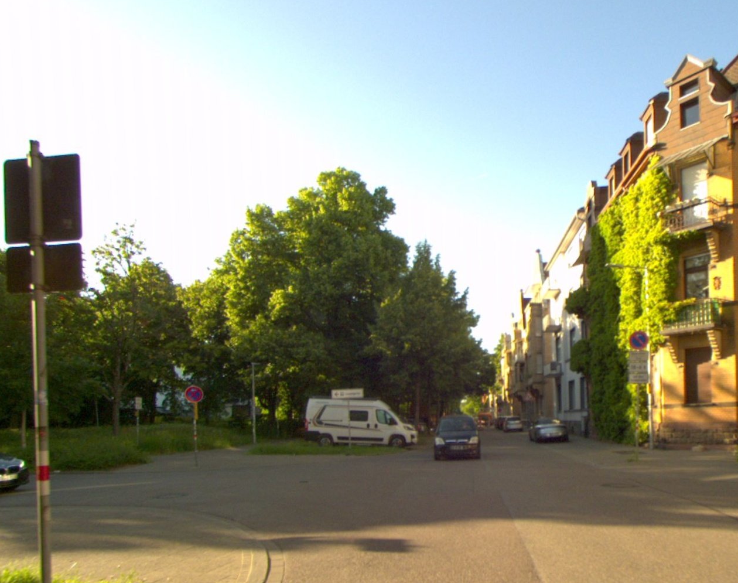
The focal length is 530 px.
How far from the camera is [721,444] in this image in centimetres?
1600

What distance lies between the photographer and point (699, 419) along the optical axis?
55.6 feet

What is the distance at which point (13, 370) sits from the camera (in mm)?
22211

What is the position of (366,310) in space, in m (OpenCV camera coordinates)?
(0.03, 1.37, 39.15)

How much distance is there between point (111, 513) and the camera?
10984mm

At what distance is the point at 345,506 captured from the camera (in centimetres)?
968

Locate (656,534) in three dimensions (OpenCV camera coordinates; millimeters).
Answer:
(3840, 3147, 6128)

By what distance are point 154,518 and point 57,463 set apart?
12.4 meters

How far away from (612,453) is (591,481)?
8.88 meters

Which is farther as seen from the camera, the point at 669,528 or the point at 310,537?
the point at 310,537

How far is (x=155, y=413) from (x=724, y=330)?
50.7 metres

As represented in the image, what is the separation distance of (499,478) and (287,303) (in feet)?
70.3

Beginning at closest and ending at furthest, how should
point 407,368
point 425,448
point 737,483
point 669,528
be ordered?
point 669,528 → point 737,483 → point 425,448 → point 407,368

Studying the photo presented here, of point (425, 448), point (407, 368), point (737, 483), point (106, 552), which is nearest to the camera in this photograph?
point (106, 552)

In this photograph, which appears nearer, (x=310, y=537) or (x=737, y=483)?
(x=310, y=537)

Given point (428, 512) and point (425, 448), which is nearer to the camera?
point (428, 512)

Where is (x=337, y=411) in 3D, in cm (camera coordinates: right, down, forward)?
(-147, 574, 2588)

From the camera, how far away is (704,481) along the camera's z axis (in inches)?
438

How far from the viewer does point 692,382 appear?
17.6 metres

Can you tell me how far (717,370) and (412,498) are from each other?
521 inches

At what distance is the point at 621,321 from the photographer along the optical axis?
2368 cm

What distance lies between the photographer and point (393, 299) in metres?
30.1

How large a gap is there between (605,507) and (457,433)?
10158mm
